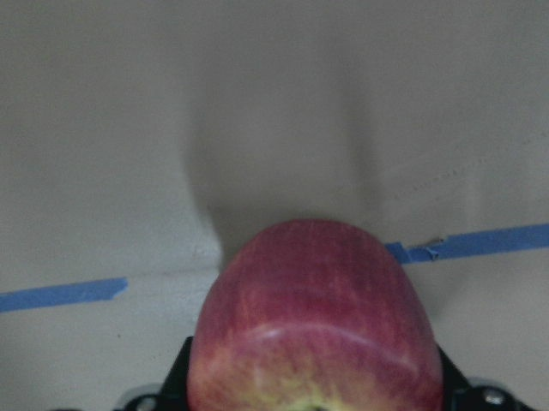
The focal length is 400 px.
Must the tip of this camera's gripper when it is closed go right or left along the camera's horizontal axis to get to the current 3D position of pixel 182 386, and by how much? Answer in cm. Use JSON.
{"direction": "left", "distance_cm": 3.8}

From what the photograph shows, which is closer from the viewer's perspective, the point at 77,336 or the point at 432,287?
the point at 432,287

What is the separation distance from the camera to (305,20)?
0.381 ft

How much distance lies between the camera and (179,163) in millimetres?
138

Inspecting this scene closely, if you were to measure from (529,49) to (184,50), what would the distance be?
0.10m

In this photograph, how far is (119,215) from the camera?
5.83 inches

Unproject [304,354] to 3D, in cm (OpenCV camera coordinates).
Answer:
(0.6, 3.8, 9.9)

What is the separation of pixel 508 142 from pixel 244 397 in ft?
0.36

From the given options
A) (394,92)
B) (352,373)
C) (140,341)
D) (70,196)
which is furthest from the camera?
(140,341)

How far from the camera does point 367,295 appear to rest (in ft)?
0.35

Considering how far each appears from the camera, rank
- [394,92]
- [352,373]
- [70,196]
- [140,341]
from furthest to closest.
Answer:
1. [140,341]
2. [70,196]
3. [394,92]
4. [352,373]

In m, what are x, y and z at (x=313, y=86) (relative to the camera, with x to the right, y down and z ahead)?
(0.011, -0.036, 0.123)

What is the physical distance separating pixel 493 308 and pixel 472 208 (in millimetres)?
45

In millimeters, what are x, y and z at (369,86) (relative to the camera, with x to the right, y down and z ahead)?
(28, -36, 122)

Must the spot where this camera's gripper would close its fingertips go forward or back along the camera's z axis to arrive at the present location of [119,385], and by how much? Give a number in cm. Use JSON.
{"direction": "forward", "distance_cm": 2.6}

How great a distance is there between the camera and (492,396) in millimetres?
102

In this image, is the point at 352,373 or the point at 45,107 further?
the point at 45,107

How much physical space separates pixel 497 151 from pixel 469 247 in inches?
1.39

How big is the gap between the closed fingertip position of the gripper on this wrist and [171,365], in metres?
0.06

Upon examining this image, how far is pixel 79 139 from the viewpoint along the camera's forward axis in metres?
0.14

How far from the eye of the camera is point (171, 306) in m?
0.16

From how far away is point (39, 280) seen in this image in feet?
0.54

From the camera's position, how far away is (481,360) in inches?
6.36

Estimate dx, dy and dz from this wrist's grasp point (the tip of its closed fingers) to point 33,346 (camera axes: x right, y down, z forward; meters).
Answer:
(-0.123, 0.006, 0.020)

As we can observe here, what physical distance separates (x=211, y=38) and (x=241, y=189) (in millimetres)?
50
